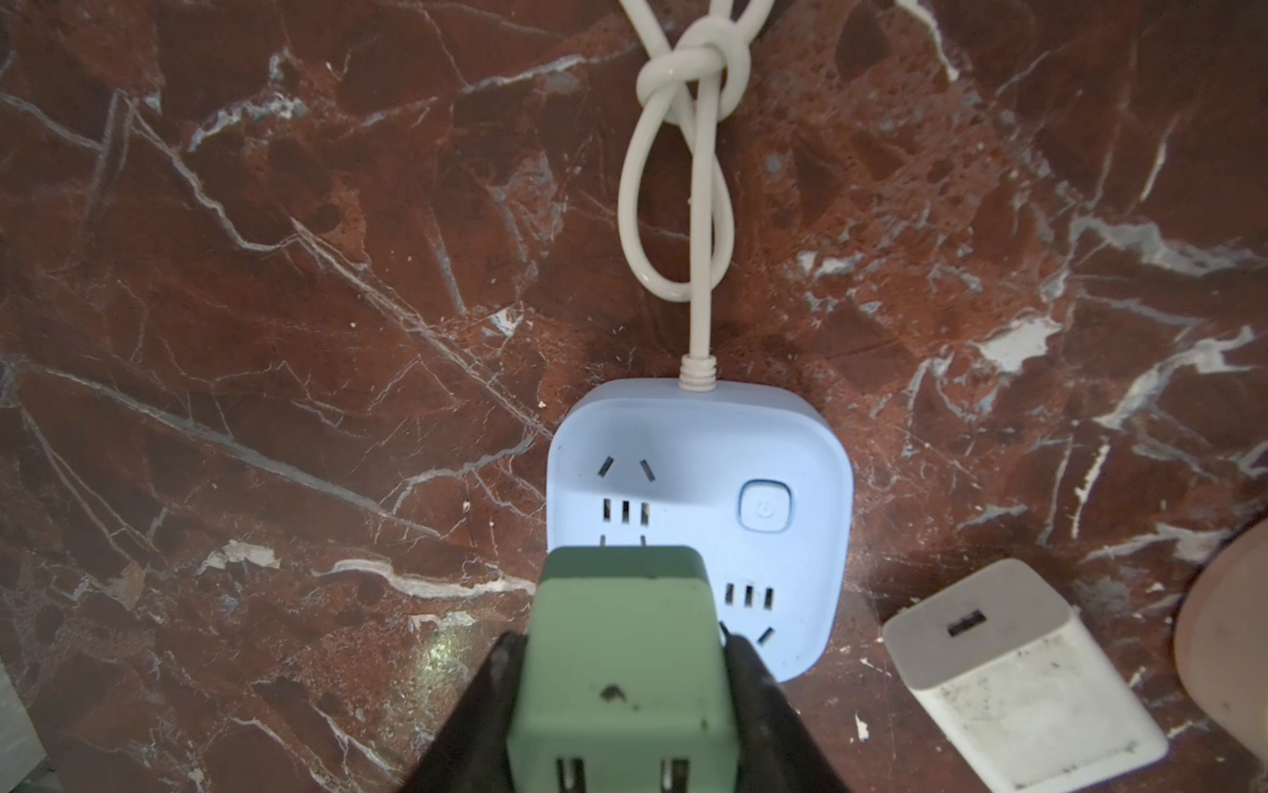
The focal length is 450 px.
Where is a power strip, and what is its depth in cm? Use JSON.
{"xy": [720, 472], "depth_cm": 13.9}
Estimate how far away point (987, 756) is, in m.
0.15
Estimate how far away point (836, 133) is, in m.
0.14
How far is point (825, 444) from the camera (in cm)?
13.2
